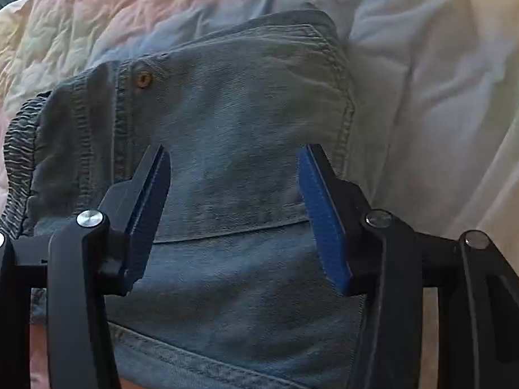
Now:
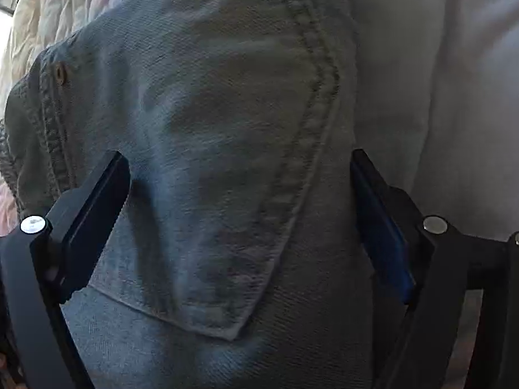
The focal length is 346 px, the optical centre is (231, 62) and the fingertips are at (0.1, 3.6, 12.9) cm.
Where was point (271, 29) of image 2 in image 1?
[325, 78]
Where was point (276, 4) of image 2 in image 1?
[326, 66]
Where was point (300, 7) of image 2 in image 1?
[337, 70]
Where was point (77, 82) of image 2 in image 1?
[162, 88]
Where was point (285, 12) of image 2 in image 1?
[330, 71]
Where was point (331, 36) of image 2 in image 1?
[349, 89]
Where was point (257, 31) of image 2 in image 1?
[319, 78]
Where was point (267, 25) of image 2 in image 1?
[323, 75]
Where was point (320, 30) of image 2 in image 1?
[345, 84]
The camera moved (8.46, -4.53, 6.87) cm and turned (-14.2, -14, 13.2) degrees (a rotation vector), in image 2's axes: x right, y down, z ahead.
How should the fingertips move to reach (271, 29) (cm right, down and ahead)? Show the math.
Match in image 1: (325, 78)
Lens distortion: small
Without the rotation = (325, 78) rotated by (14.2, 14, -13.2) degrees = (419, -47)
Disparity in x = 419 - 271 = 148 px
Pixels from centre = 419 - 231 = 188 px
Depth = (focal length × move right - pixels from centre × move ahead) / disparity = (346 × 8.46 - 188 × 6.87) / 148 = (2927.16 - 1291.56) / 148 = 1635.6 / 148 = 11.1 cm
Right of the camera = (x - centre x) × depth / focal length = (271 - 231) × 11.1 / 346 = 1.3 cm
Down from the camera = (y - centre y) × depth / focal length = (29 - 62) × 11.1 / 346 = -1.1 cm
From the fingertips = (right, down, depth) - fingertips = (1.3, -1.1, 11.1) - (0.1, 3.6, 12.9) = (1.2, -4.7, -1.8) cm
If I closed now, would that point be between the fingertips? no
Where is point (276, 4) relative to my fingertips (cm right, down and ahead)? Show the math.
Match in image 1: (326, 66)
Lens distortion: small
Without the rotation = (326, 66) rotated by (14.2, 14, -13.2) degrees = (419, -62)
Disparity in x = 419 - 276 = 143 px
Pixels from centre = 419 - 231 = 188 px
Depth = (focal length × move right - pixels from centre × move ahead) / disparity = (346 × 8.46 - 188 × 6.87) / 143 = (2927.16 - 1291.56) / 143 = 1635.6 / 143 = 11.4 cm
Right of the camera = (x - centre x) × depth / focal length = (276 - 231) × 11.4 / 346 = 1.5 cm
Down from the camera = (y - centre y) × depth / focal length = (4 - 62) × 11.4 / 346 = -1.9 cm
From the fingertips = (right, down, depth) - fingertips = (1.5, -1.9, 11.4) - (0.1, 3.6, 12.9) = (1.4, -5.5, -1.5) cm
If I closed now, would that point be between the fingertips? no
